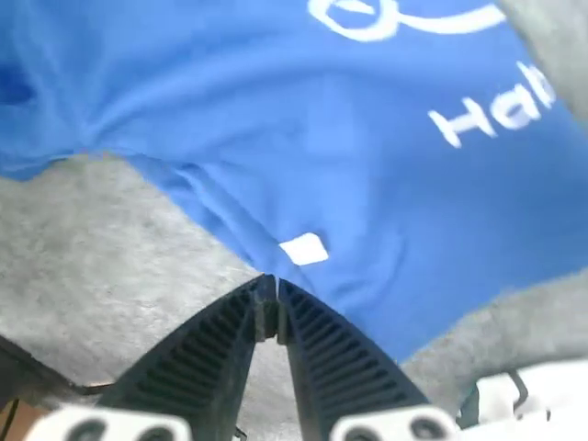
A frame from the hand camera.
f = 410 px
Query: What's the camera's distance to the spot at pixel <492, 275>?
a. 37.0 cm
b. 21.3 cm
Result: b.
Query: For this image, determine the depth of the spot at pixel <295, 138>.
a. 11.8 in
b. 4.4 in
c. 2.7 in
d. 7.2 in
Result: d.
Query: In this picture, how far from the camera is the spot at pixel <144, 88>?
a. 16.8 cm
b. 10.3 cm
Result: a.
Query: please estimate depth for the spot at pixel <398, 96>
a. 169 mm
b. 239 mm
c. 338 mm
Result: a.
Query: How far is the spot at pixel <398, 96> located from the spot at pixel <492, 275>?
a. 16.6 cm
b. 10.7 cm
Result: b.
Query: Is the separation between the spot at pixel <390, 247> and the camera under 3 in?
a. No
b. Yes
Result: a.
